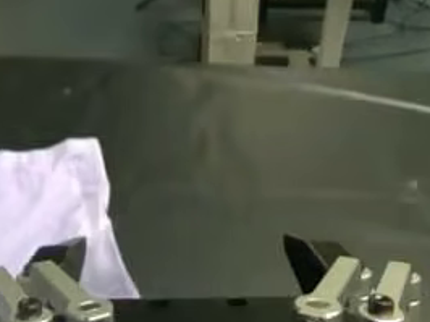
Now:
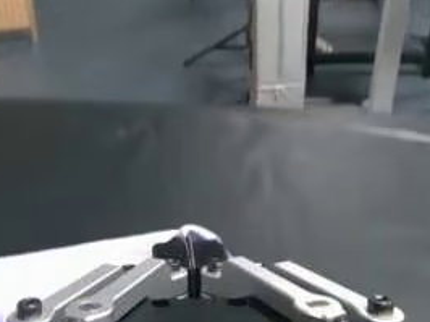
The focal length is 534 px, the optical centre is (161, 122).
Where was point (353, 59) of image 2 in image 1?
[305, 3]
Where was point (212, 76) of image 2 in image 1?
[165, 19]
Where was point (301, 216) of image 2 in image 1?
[248, 181]
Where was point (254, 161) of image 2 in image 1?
[202, 122]
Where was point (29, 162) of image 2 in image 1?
out of view
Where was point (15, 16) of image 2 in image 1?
out of view
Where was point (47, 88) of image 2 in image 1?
out of view
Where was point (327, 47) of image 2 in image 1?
out of view
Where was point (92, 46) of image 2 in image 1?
out of view
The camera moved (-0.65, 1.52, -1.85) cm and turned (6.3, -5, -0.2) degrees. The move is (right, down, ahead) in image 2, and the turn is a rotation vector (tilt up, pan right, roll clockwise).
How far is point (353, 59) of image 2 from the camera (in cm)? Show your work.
Same point in image 1: (305, 3)
Lens distortion: small
Corrected for the turn = (305, 3) rotated by (-6.3, 5, 0.2) degrees = (354, 62)
Shift in y = 62 − 59 = 3 px, too small to triangulate
Depth by eye ≈ 227.0 cm
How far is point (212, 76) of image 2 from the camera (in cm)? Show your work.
Same point in image 1: (165, 19)
Lens distortion: small
Corrected for the turn = (165, 19) rotated by (-6.3, 5, 0.2) degrees = (212, 79)
Shift in y = 79 − 76 = 3 px, too small to triangulate
Depth by eye ≈ 235.9 cm
